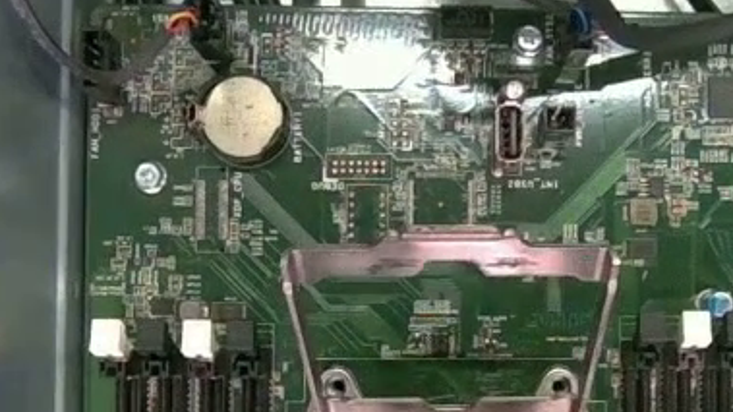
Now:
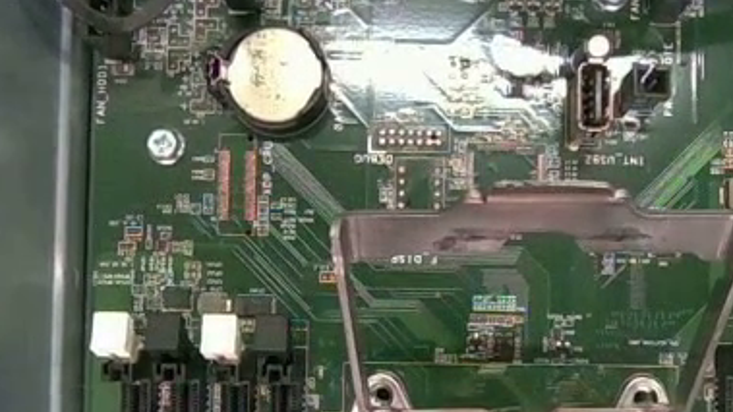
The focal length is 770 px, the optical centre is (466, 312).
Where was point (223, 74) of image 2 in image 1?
[198, 116]
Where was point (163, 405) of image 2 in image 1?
[151, 397]
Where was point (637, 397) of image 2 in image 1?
[554, 386]
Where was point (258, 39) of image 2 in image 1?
[227, 87]
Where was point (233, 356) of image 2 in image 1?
[208, 355]
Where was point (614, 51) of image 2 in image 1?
[530, 92]
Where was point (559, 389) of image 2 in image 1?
[487, 380]
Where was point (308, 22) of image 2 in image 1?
[271, 69]
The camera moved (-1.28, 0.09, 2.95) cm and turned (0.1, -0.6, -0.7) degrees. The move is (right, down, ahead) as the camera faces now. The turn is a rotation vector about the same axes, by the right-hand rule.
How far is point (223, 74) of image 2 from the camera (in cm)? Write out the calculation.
Match in image 1: (198, 116)
Lens distortion: small
With the camera's turn undone = (198, 116) rotated by (-0.1, 0.6, 0.7) degrees = (210, 115)
Disparity in y = 115 - 74 = 41 px
Pixels from centre = 115 - 312 = -197 px
Depth = (focal length · move down - pixels from centre · move ahead) / disparity = (770 · 0.09 - (-197) · 2.95) / 41 = (69.3 - (-581.15)) / 41 = 650.45 / 41 = 15.9 cm
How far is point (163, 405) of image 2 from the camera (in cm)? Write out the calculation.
Match in image 1: (151, 397)
Lens distortion: small
With the camera's turn undone = (151, 397) rotated by (-0.1, 0.6, 0.7) degrees = (159, 394)
Disparity in y = 394 - 405 = -11 px
Pixels from centre = 394 - 312 = 82 px
Depth = (focal length · move down - pixels from centre · move ahead) / disparity = (770 · 0.09 - 82 · 2.95) / (-11) = (69.3 - 241.9) / (-11) = -172.6 / (-11) = 15.7 cm
